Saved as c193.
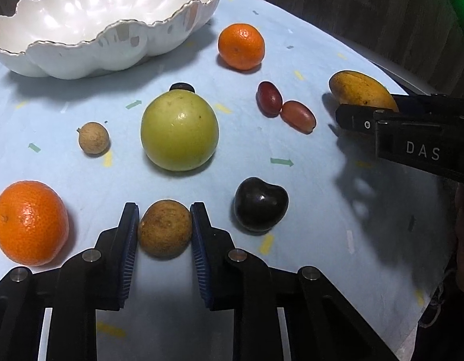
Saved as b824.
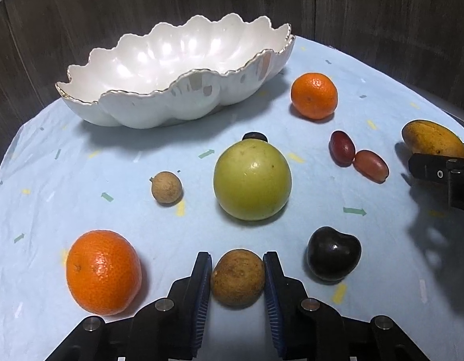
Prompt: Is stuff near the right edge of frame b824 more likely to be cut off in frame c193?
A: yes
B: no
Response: B

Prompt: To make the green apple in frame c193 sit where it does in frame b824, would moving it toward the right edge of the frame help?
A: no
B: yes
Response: B

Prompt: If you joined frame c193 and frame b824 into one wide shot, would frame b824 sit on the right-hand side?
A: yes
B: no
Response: B

